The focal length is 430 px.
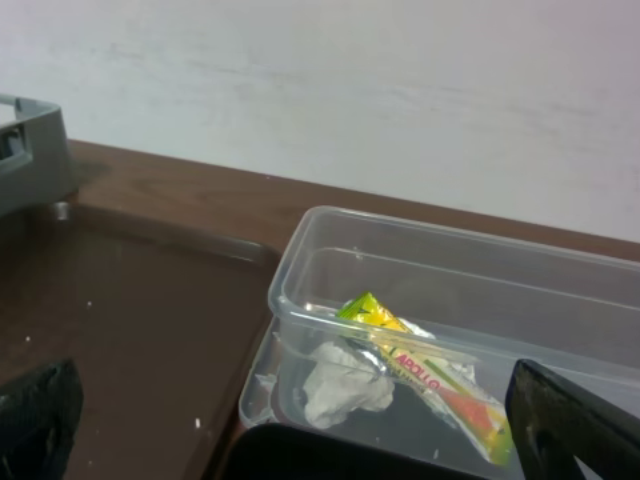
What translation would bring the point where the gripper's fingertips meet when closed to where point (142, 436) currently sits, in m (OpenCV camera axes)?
(-0.100, 0.084, 0.157)

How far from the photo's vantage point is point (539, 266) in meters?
0.325

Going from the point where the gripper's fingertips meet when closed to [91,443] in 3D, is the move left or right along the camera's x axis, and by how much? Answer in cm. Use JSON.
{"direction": "left", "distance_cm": 12.7}

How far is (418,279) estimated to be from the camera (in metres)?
0.344

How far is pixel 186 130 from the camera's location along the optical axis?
2.051 ft

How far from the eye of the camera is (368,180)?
615mm

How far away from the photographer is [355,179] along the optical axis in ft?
2.024

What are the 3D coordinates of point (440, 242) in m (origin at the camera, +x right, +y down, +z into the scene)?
(0.088, 0.001, 0.327)

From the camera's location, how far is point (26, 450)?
76 mm

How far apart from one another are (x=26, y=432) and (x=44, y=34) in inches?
27.87

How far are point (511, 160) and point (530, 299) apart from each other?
0.288 m

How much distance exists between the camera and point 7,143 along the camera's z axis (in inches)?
16.47

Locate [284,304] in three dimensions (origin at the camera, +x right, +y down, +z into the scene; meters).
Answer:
(-0.019, 0.034, 0.227)

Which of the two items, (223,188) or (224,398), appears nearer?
(224,398)

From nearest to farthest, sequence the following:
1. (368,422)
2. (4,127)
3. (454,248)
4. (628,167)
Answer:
(368,422)
(454,248)
(4,127)
(628,167)

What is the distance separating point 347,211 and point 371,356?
0.364 feet

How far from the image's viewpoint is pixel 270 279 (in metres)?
0.406

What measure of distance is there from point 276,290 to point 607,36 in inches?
19.44

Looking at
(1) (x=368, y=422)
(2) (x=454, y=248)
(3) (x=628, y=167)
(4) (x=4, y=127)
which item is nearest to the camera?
(1) (x=368, y=422)

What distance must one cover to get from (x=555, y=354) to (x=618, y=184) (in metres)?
0.318

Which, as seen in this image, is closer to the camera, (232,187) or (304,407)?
(304,407)

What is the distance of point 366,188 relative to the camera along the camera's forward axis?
621 mm

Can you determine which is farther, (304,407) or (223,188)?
(223,188)

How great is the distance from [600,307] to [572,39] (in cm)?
33.0

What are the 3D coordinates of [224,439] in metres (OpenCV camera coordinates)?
(-0.059, 0.122, 0.261)

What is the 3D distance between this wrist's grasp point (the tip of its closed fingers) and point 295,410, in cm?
20.1

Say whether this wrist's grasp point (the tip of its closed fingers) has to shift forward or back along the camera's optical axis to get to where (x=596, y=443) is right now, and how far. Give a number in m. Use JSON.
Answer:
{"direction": "back", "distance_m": 0.025}
